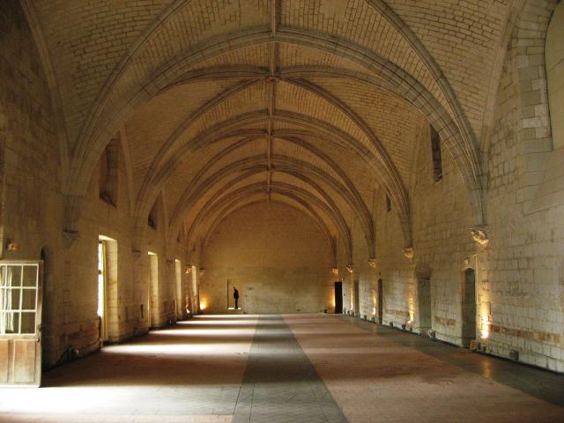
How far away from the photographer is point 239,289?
3105 cm

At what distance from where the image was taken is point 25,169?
8523mm

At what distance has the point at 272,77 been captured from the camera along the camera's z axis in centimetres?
1343

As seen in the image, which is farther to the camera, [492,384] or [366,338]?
[366,338]

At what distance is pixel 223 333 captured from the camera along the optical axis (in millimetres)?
16594

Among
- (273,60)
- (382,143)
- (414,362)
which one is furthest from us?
(382,143)

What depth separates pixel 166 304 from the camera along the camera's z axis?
19.6 m

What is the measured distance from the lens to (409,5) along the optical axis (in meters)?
9.71

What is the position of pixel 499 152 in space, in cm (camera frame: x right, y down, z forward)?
(361, -99, 995)

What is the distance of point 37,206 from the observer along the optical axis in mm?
8992

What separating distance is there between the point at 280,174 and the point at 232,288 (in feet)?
28.3

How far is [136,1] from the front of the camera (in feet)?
30.9

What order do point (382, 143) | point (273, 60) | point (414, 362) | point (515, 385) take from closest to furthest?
point (515, 385)
point (414, 362)
point (273, 60)
point (382, 143)

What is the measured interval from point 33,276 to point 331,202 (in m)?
17.3

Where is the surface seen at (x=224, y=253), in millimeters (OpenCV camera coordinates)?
(-2998, 2174, 31078)

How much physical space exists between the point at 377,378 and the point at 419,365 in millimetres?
1547

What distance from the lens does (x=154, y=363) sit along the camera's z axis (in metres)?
9.97

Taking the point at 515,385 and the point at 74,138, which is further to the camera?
the point at 74,138

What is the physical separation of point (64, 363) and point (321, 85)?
8.19m

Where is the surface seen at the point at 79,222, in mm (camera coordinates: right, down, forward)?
(-3689, 201, 10914)

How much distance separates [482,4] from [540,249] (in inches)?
147

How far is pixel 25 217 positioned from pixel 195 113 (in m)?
6.94

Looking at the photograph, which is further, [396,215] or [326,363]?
[396,215]
